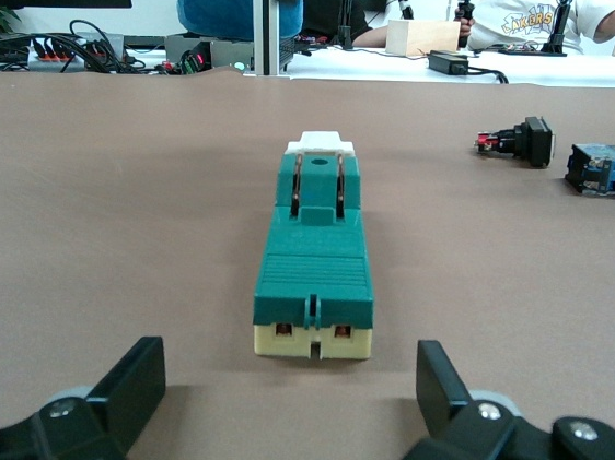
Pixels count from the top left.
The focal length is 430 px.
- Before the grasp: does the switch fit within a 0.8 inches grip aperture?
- No.
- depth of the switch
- 6.6 inches.
